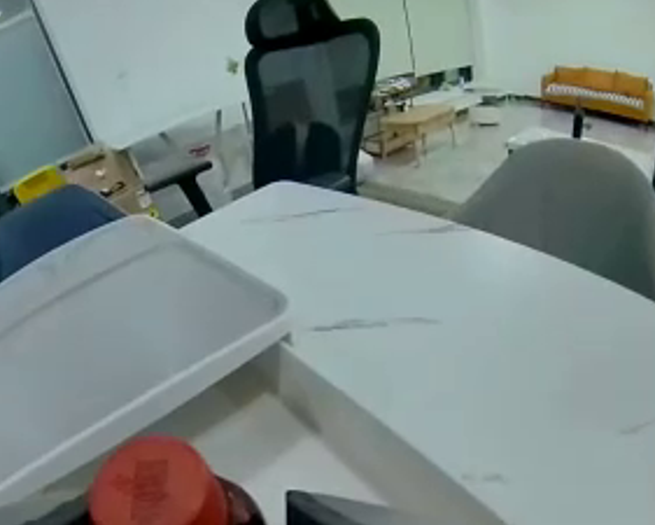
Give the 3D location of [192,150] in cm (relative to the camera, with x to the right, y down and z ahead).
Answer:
(-92.8, -84.4, 241.8)

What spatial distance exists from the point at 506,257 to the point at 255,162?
1012 mm

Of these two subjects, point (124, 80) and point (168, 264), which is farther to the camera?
point (124, 80)

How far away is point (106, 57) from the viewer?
6.794 feet

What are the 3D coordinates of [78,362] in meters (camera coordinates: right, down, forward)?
(-0.126, 0.050, 0.145)

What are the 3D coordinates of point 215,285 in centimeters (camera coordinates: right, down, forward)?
(-6.2, 1.2, 19.3)

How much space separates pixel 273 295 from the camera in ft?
0.59

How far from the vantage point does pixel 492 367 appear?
0.23m

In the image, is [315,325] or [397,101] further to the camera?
[397,101]

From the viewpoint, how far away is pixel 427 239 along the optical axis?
37.2 cm

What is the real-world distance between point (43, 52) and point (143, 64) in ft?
2.64

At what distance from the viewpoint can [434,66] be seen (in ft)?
15.86

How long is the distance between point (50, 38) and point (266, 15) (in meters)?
2.15

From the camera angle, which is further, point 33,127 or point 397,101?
point 397,101

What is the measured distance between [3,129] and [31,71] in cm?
50.4

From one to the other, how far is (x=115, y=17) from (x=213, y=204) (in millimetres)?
1576

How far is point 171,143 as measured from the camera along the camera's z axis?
2311 mm

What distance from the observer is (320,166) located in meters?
1.03

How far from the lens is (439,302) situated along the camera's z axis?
28.6 cm

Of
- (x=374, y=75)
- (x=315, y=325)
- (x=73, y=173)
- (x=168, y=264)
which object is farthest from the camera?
(x=73, y=173)

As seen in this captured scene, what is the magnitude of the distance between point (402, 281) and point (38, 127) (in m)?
3.02

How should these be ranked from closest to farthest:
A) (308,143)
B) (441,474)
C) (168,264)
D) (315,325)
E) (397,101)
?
(441,474) < (168,264) < (315,325) < (308,143) < (397,101)

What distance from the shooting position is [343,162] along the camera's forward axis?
3.181ft
